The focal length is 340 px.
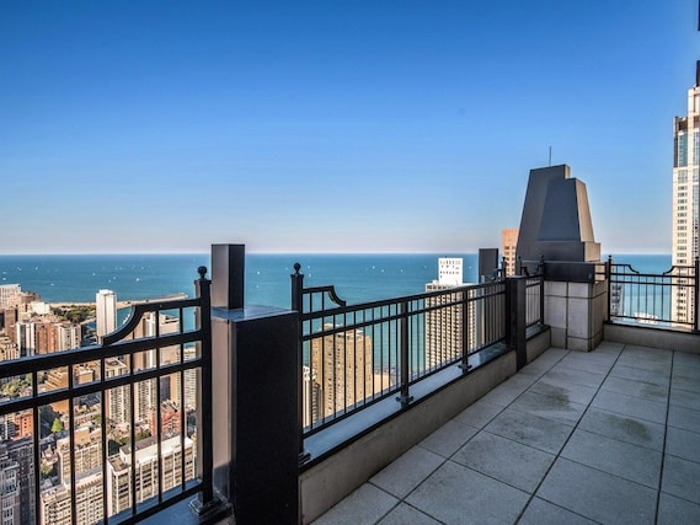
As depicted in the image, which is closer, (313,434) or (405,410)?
(313,434)

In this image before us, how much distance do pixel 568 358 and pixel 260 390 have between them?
5618mm

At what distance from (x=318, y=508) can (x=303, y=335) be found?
1.13 metres

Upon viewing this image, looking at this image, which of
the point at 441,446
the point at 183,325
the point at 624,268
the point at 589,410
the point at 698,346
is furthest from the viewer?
the point at 624,268

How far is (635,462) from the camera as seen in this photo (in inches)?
107

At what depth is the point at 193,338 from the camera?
1753 millimetres

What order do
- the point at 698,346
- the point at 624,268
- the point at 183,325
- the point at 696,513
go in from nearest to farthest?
the point at 183,325
the point at 696,513
the point at 698,346
the point at 624,268

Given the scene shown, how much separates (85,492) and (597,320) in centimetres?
752

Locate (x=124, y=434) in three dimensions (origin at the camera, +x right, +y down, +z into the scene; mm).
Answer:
(-1542, 1183, 2363)

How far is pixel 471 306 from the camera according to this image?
4.29m

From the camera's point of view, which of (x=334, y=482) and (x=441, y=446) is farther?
(x=441, y=446)

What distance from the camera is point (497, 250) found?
5225 mm

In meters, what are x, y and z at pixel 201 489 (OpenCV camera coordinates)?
(-0.78, 1.20, 1.80)

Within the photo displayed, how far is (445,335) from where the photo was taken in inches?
149

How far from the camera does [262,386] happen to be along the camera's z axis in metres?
1.86

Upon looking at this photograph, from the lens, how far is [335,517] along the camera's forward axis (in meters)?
2.21

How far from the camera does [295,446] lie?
2.03 meters

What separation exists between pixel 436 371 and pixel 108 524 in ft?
9.51

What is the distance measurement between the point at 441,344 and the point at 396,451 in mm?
1297

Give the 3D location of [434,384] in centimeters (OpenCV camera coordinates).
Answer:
(87, 124, 343)

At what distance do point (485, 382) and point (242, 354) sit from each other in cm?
337

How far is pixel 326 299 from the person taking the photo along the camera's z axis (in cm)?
237

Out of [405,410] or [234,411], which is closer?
[234,411]
